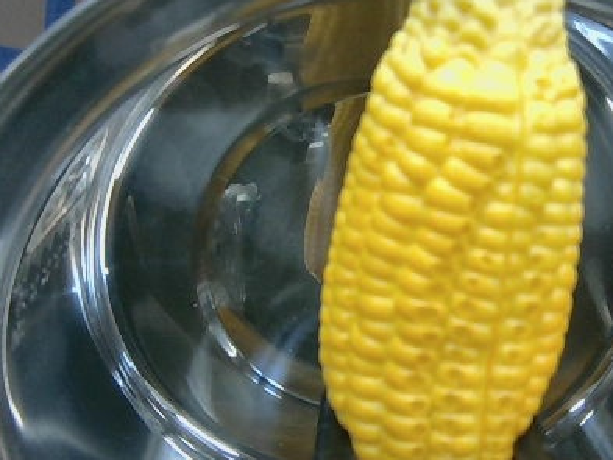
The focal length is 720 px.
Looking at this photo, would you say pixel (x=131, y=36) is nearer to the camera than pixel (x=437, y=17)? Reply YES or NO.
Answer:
NO
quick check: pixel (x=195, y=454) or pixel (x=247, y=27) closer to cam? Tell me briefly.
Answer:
Pretty sure it's pixel (x=247, y=27).
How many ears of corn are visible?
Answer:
There is one ear of corn.
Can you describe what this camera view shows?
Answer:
A yellow ear of corn, possibly a toy, is seen close up on the right side of the view. Behind it is a shiny, round, silvery container with curved reflections. A bit of blue shows in the top left corner.
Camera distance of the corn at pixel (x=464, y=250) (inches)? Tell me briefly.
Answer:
The corn at pixel (x=464, y=250) sits about 4.4 inches away.
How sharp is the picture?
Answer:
Slightly soft and grainy.
